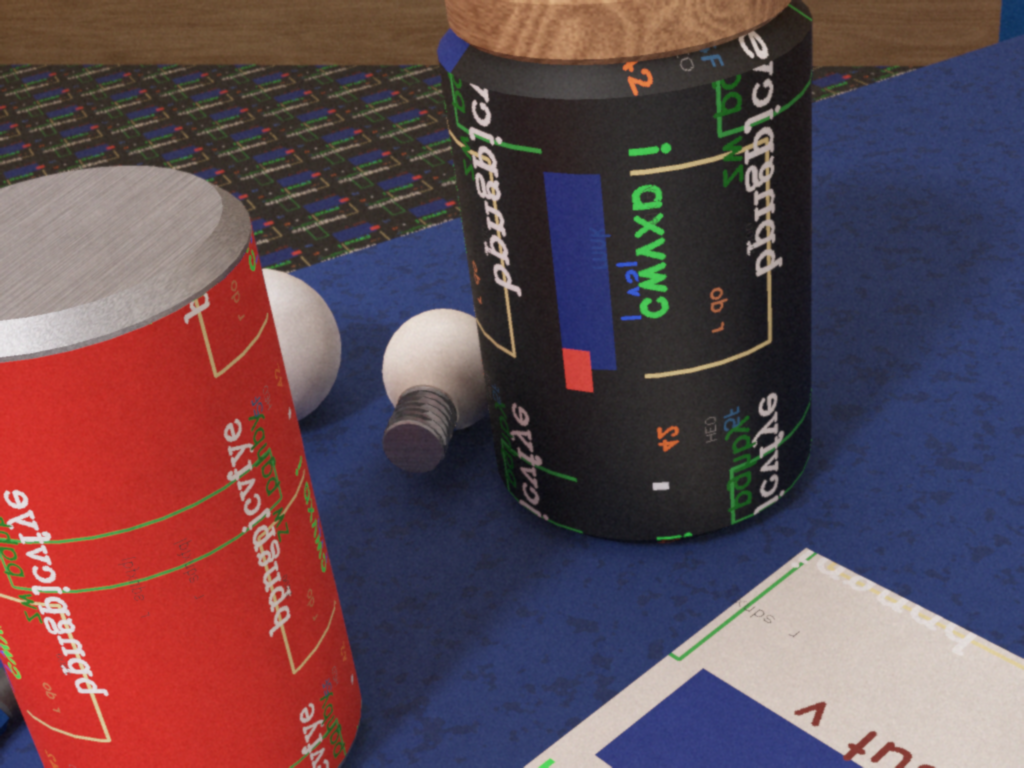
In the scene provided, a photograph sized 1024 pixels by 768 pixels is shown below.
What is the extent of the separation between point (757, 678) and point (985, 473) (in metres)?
0.093

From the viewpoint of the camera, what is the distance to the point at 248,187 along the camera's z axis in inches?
110.10

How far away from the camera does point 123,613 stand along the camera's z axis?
241 millimetres

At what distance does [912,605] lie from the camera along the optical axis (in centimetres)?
31.5

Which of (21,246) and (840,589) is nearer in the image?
(21,246)

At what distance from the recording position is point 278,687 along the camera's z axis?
265 millimetres

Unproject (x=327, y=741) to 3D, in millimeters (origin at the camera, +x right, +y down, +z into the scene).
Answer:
(-37, 72, 282)

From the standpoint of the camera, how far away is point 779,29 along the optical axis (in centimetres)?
29.0

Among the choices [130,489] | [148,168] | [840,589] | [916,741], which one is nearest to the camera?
[130,489]

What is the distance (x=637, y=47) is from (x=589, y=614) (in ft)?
0.424

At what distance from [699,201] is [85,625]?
0.477 ft

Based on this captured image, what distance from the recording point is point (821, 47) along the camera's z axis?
9.796ft

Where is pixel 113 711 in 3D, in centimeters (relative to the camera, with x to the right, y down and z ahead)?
(-7.2, 5.9, 25.3)

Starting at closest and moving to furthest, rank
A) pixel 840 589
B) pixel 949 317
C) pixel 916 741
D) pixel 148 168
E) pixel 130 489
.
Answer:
pixel 130 489
pixel 148 168
pixel 916 741
pixel 840 589
pixel 949 317

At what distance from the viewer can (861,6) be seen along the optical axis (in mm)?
2914

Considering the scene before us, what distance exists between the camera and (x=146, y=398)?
22.4 centimetres

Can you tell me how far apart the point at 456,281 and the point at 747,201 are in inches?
7.42

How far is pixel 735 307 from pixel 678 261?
0.064ft

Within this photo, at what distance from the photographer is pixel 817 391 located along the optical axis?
1.286ft

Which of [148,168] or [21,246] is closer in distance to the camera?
[21,246]

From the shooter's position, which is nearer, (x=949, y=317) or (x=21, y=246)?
(x=21, y=246)

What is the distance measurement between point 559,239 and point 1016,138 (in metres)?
0.287

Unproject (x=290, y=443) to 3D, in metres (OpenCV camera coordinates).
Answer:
(-0.041, 0.011, 0.257)
